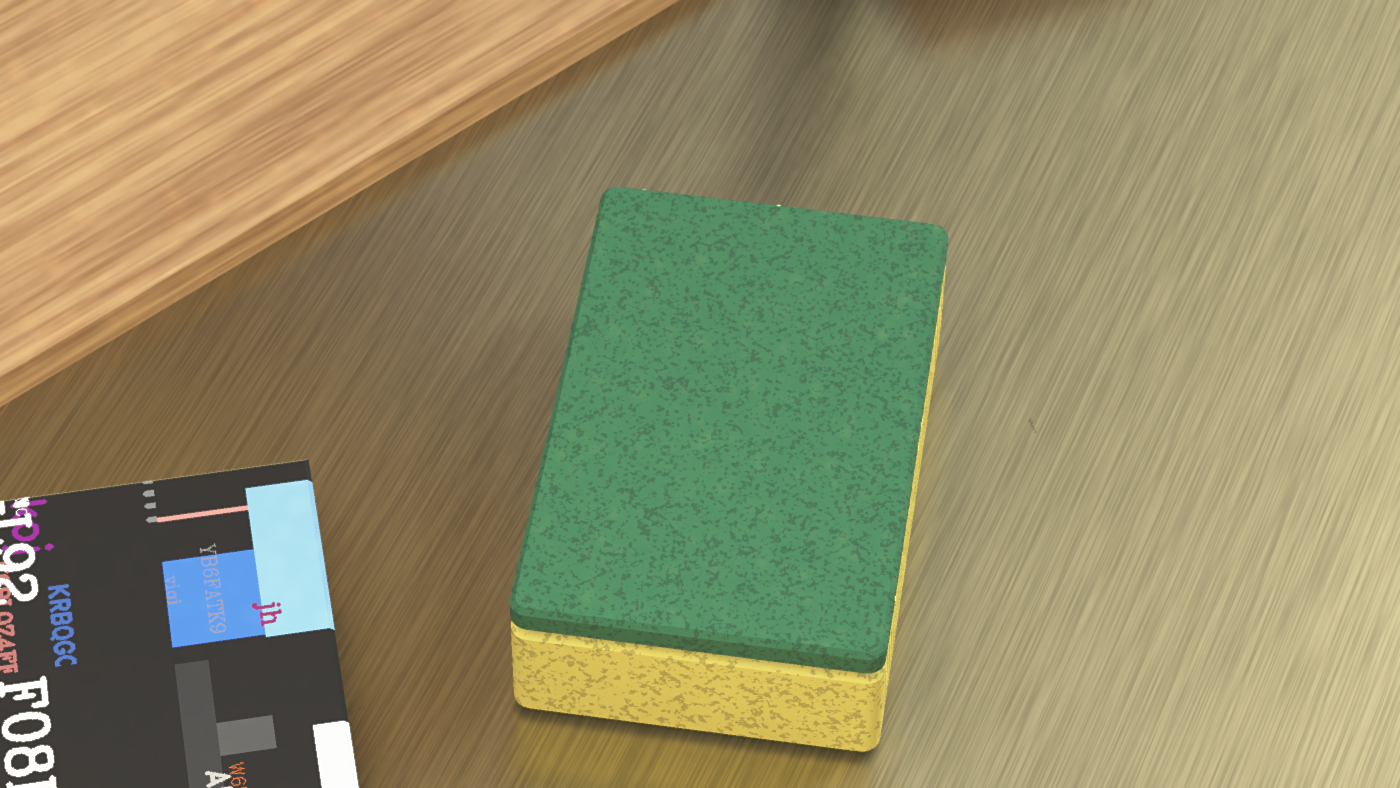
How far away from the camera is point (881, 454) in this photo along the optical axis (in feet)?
2.27

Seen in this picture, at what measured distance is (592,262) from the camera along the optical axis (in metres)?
0.72

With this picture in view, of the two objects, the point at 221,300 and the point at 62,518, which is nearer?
the point at 62,518

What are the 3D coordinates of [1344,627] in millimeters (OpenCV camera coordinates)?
(116, 42, 706)

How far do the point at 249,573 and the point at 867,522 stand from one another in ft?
0.35

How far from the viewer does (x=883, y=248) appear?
0.72 metres

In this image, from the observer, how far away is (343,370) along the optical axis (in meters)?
0.74

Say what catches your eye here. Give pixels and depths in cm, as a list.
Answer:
- sponge [731, 470]: 68.9 cm

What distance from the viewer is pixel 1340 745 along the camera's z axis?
690 mm

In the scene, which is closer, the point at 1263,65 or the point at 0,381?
the point at 0,381

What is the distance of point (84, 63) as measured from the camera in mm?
782

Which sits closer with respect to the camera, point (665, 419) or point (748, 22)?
point (665, 419)

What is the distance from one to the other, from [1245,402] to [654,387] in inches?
4.63

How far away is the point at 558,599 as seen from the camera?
0.67 metres

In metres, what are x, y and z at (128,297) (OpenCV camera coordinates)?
(-0.108, -0.018, 0.743)

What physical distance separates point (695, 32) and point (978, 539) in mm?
139

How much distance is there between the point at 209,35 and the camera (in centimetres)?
78.7

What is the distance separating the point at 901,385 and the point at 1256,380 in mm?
81
